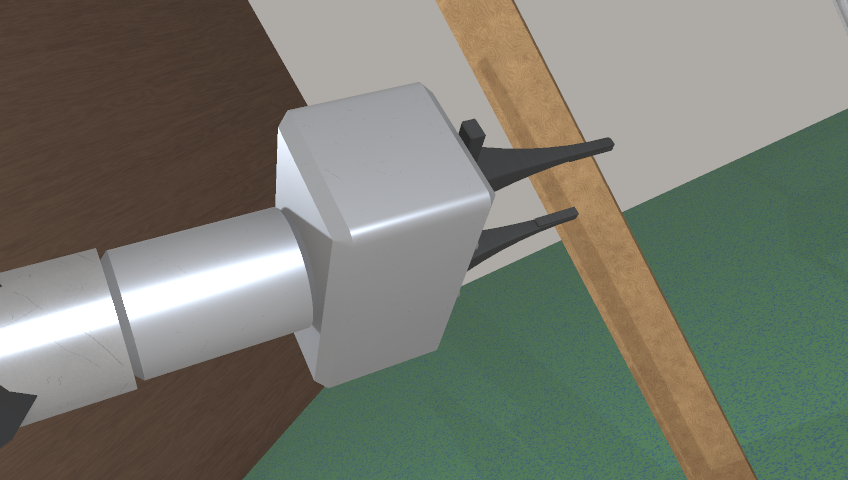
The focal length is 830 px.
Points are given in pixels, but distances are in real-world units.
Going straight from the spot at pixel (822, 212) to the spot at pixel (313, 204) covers three hundred fourteen centimetres.
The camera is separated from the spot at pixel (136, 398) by three hundred thirty-one centimetres.
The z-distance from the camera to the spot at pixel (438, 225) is twenty-seven centimetres.
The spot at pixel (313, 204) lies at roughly twenty-seven centimetres from the camera.
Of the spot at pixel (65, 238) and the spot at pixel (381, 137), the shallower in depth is the spot at pixel (381, 137).
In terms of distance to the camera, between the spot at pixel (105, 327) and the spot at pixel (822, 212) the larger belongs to the spot at pixel (822, 212).
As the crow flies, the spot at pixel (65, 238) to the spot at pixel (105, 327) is three hundred thirty-three centimetres.
